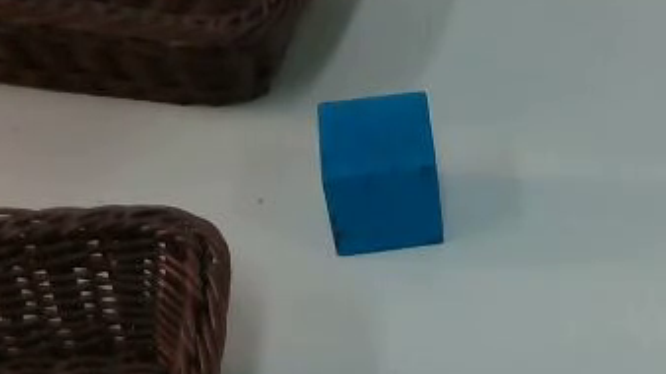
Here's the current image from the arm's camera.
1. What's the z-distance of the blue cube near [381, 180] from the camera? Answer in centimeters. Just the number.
50.3
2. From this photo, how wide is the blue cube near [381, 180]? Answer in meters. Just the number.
0.047
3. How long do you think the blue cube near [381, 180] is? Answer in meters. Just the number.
0.066
